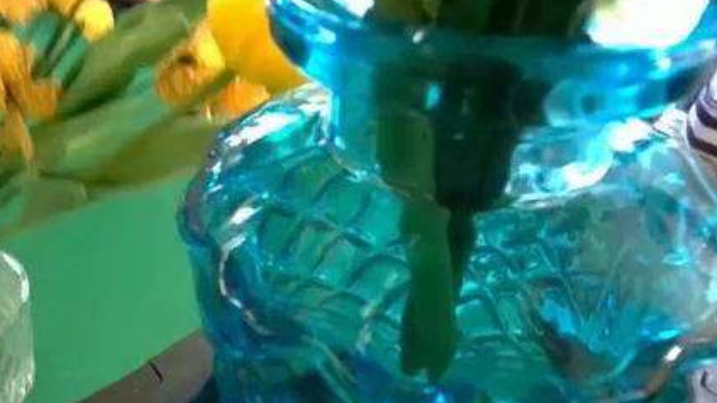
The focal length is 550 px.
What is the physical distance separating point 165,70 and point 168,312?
0.232 meters

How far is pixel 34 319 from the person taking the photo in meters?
0.338

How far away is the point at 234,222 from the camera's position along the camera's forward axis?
0.220ft

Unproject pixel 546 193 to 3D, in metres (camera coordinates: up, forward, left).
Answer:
(0.001, 0.063, -0.021)

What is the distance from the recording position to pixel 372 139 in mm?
62

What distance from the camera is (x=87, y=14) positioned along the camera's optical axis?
7.60 inches

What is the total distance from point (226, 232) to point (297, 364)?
1.8 centimetres

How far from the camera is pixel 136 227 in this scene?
0.424 meters

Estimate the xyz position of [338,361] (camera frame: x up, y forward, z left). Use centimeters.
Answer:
(-1.8, 6.0, 0.2)

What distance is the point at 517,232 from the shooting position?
62 millimetres

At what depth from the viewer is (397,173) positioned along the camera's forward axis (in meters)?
0.062

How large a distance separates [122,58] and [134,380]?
0.456 ft

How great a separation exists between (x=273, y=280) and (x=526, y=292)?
2.8 cm

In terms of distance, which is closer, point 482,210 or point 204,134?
point 482,210

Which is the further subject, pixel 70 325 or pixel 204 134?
pixel 70 325

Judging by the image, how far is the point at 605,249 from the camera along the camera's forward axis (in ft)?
0.205

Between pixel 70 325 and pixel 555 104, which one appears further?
pixel 70 325
